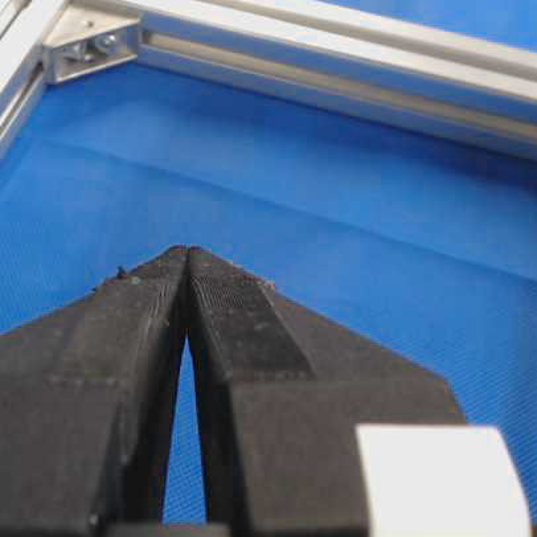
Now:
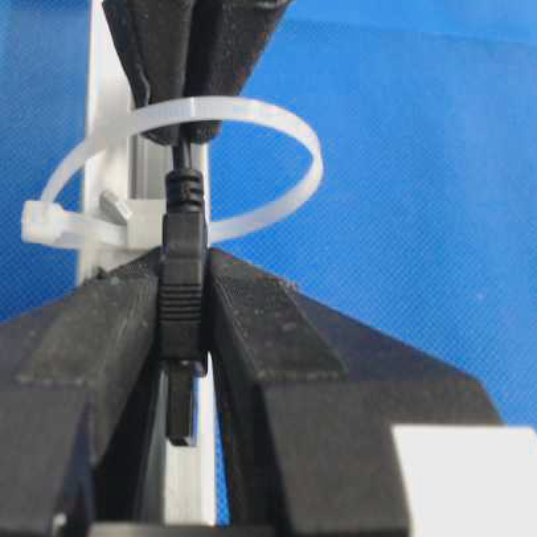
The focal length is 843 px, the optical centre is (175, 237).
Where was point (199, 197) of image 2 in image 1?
out of view
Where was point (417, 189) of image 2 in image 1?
out of view
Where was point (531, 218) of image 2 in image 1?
out of view
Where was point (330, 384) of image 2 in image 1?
on the gripper
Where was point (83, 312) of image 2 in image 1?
on the gripper
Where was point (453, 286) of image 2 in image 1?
out of view
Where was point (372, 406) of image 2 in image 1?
on the gripper
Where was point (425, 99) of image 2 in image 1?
out of view
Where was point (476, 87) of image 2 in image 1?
out of view
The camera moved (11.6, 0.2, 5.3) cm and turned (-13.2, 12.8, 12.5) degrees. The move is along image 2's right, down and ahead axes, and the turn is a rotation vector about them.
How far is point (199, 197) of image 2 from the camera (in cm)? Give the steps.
Same point in image 1: out of view, so can't triangulate
Depth ≈ 15.9 cm
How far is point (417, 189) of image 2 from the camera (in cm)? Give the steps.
Same point in image 1: out of view, so can't triangulate
Depth ≈ 23.4 cm
